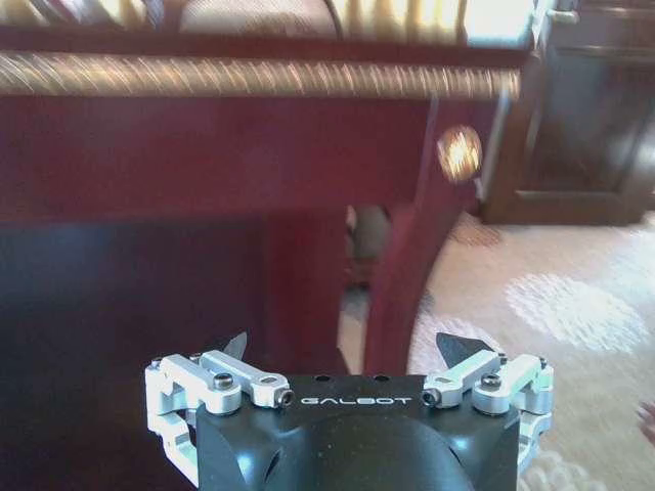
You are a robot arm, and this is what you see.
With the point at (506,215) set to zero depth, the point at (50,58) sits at -168.8 cm.
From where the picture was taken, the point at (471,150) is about 38.1 cm away.
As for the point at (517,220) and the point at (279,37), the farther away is the point at (517,220).
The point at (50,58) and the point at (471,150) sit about 34.8 cm from each other.
